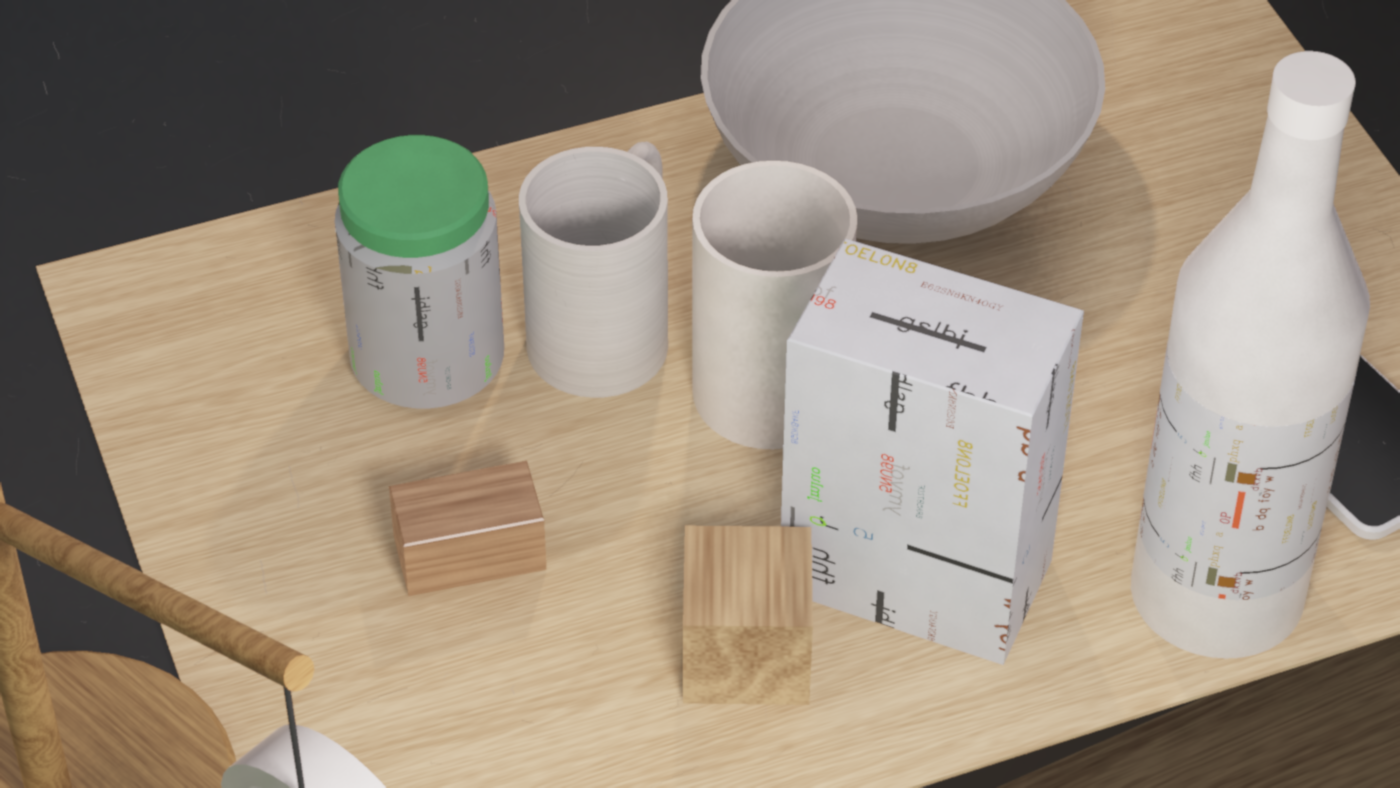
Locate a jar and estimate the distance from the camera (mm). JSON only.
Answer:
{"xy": [420, 271], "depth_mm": 1445}

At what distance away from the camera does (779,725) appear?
4.586ft

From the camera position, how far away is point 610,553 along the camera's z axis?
4.792 ft

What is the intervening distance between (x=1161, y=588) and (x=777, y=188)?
0.810 ft

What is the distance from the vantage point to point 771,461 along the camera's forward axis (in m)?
1.50

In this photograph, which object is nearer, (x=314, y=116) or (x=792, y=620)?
(x=792, y=620)

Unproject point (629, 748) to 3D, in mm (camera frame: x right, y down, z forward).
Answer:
(-30, 149, 1389)

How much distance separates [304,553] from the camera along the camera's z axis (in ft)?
4.79

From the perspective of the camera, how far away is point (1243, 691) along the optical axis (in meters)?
2.23

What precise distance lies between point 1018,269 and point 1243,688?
2.415ft

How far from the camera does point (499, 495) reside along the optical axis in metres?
1.44

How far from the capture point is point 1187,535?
1375mm

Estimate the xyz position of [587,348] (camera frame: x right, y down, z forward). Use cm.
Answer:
(-5.1, -2.1, 149.9)

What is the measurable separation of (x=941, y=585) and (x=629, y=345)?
0.20 meters

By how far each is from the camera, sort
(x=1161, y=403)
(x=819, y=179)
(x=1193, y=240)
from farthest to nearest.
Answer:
(x=1193, y=240)
(x=819, y=179)
(x=1161, y=403)

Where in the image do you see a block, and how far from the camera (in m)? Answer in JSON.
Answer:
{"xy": [468, 528], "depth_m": 1.424}

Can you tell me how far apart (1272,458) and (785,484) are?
8.07 inches

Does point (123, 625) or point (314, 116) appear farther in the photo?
point (314, 116)

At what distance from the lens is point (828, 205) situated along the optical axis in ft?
4.82
